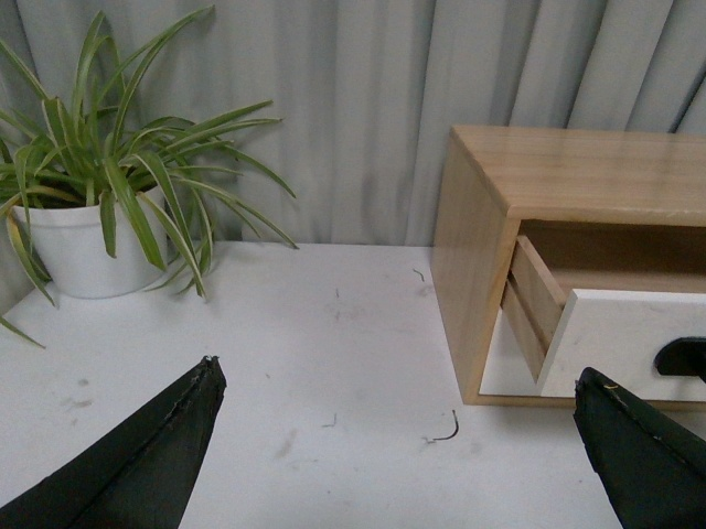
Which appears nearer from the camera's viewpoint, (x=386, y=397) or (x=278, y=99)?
(x=386, y=397)

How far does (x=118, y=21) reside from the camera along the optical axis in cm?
53.5

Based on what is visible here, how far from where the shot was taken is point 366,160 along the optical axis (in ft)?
2.039

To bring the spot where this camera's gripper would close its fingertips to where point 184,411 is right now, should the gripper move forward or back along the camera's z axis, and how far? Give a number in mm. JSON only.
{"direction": "back", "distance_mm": 20}

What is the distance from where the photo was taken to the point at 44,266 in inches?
22.59

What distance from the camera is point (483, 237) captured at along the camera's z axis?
1.244ft

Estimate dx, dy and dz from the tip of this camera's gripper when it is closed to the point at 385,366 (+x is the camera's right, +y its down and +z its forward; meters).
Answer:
(0.027, 0.082, 0.376)

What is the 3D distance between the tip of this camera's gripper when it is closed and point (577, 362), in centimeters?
20.8

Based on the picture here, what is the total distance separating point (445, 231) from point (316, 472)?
12.56 inches

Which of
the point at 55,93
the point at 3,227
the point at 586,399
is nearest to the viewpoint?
the point at 586,399

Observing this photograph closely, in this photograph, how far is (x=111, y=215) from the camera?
0.421 metres

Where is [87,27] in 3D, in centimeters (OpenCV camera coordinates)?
(-32.6, -30.0, 53.6)

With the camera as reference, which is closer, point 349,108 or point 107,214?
point 107,214

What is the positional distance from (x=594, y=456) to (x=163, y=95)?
2.097ft

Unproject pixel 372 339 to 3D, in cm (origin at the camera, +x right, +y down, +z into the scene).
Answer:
(2.3, 8.0, 51.4)

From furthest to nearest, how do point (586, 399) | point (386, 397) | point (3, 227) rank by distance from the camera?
1. point (3, 227)
2. point (386, 397)
3. point (586, 399)

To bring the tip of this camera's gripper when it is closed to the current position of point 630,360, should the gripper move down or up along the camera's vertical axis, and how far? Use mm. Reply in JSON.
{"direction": "down", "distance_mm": 33}

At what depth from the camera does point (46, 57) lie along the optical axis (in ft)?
1.797

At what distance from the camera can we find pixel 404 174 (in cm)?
63.2

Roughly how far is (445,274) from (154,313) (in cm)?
36.0

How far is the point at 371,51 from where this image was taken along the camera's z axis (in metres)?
0.540

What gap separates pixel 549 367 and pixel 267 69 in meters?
0.490

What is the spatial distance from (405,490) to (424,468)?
0.027 metres

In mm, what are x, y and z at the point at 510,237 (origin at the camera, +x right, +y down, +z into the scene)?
(119, -25, 332)

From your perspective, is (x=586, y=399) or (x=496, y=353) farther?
(x=496, y=353)

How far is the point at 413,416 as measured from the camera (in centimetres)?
41.7

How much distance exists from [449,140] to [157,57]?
0.385m
